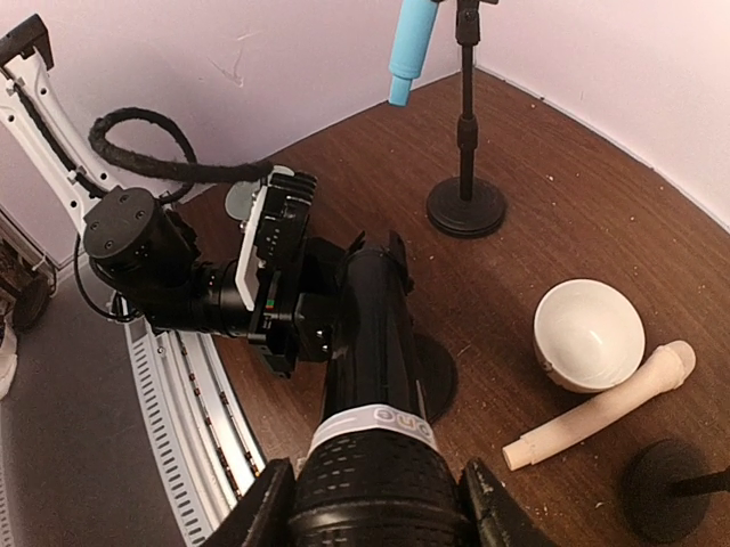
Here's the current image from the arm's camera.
Query: Tell me how far into the scene point (x=292, y=283) sits, measured from the camera. I need it in cm. No need to be exact.
Result: 25 cm from the camera.
Query: Camera distance of point (x=613, y=169) in cm? No need to be exact.
Result: That's 53 cm.
Query: Which has the lower depth value, point (x=241, y=310) or point (x=238, y=89)?
Result: Point (x=241, y=310) is closest.
